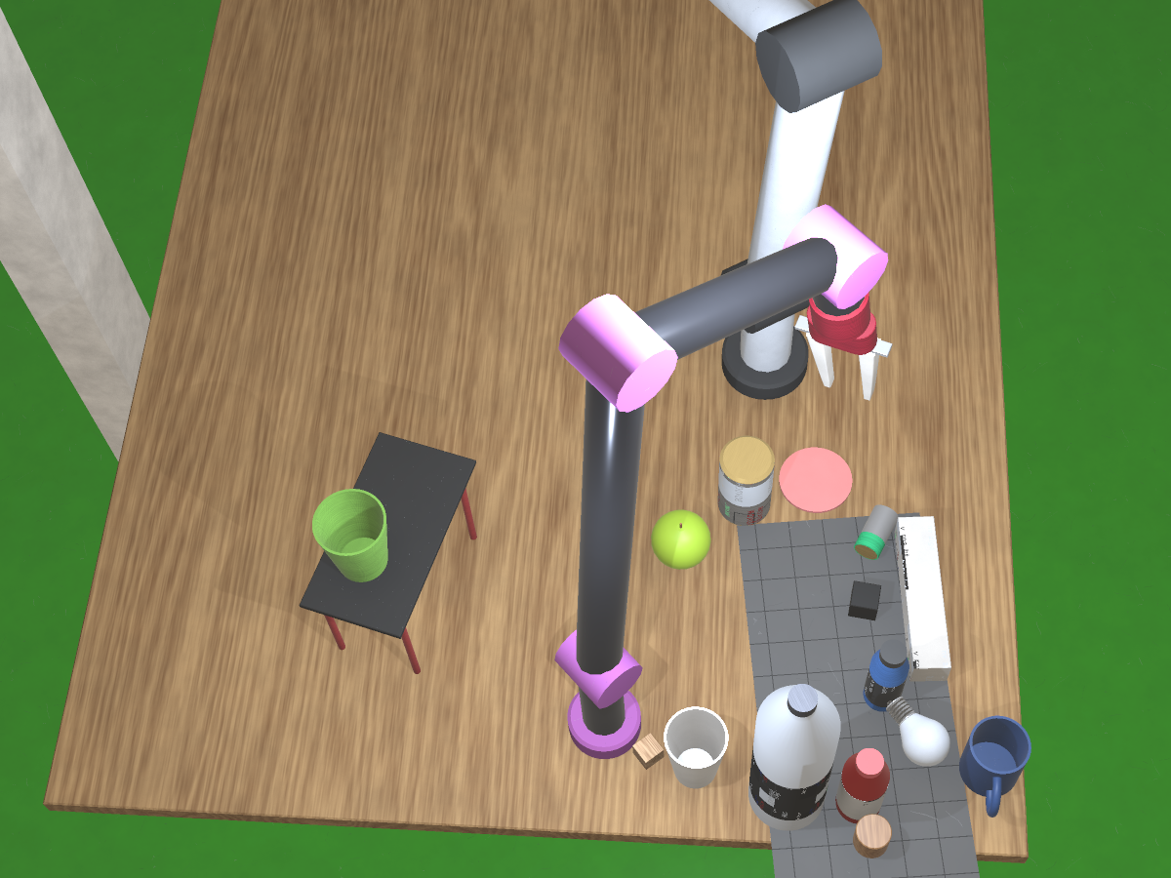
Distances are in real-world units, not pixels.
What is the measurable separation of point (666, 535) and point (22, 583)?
1505 mm

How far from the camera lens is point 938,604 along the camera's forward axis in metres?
2.100

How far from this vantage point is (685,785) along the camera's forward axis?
80.65 inches

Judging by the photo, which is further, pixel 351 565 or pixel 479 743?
pixel 479 743

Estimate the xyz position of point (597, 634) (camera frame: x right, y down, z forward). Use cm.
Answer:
(1.2, 20.0, 180.4)

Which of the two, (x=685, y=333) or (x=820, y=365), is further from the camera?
(x=820, y=365)

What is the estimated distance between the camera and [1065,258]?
3.386m

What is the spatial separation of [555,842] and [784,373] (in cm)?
100.6

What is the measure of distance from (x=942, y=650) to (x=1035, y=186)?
165.1 cm

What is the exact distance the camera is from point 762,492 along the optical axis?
7.008 feet

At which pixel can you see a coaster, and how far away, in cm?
(815,480), 223.2 cm

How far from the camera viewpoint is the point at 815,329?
1.711 meters

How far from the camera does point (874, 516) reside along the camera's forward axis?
7.131ft

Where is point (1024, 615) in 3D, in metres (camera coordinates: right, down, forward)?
(0.754, 0.303, 3.035)

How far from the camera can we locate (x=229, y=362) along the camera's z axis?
2.363 m

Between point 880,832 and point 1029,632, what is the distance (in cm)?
113.4

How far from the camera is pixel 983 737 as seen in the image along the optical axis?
203.8 centimetres

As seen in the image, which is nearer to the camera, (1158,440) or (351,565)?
(351,565)

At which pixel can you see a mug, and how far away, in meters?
(994,759), 2.045 meters
